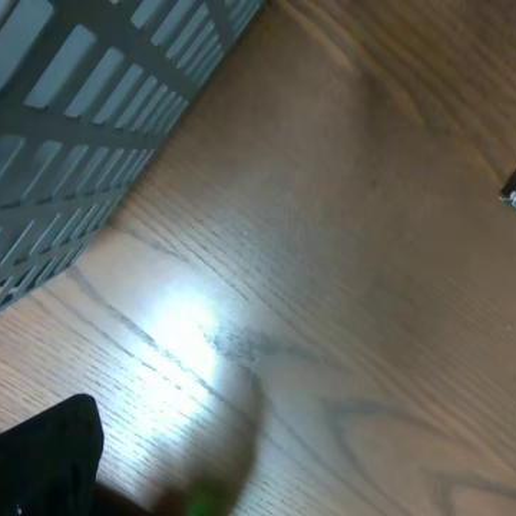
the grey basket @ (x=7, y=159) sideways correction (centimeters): 9.6 to the left
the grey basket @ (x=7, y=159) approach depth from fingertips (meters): 0.070
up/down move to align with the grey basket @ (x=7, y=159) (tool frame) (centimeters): 3.7 up
